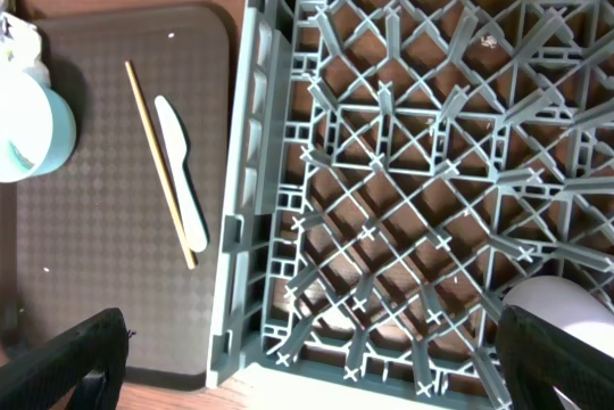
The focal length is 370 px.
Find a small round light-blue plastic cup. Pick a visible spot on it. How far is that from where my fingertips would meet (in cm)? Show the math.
Where the fingertips would meet: at (314, 338), depth ~ 9.5 cm
Small round light-blue plastic cup: at (16, 117), depth ~ 42.6 cm
Forward = object depth - fingertip depth = 42.6 - 9.5 = 33.1 cm
Right of the fingertips ~ -34.8 cm
Down from the fingertips ~ -13.4 cm
Distance = sqrt(forward**2 + right**2 + down**2) = sqrt(33.1**2 + (-34.8)**2 + (-13.4)**2) = 49.9 cm
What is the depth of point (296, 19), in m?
0.357
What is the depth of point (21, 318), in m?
0.456
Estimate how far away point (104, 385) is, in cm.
7.6
